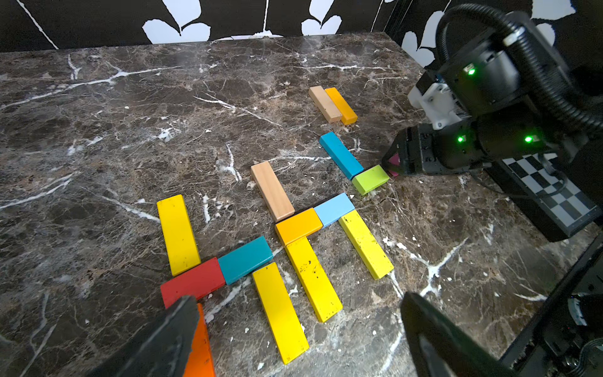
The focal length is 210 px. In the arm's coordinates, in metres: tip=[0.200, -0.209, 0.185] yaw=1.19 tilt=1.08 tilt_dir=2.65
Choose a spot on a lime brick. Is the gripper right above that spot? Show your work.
Lime brick: pixel (370, 179)
Going straight down, the gripper lands at: (265, 323)
Error right in the picture ≈ 0.157 m
Error up in the picture ≈ 0.190 m
Picture right, in the arm's axes = (cos(yaw), sin(yaw)) = (cos(1.19), sin(1.19)) = (0.372, 0.928)
Picture up, in the arm's axes = (-sin(yaw), cos(yaw)) = (-0.928, 0.372)
Move = error right · picture right + error up · picture up = 0.157 · (0.372, 0.928) + 0.190 · (-0.928, 0.372) = (-0.118, 0.216) m
Target = tip + move = (0.200, -0.209) + (-0.118, 0.216) = (0.082, 0.007) m
Length of the move = √((-0.118)² + 0.216²) = 0.246 m
Lined up (within 0.02 m)? 0.246 ≥ 0.02, so no
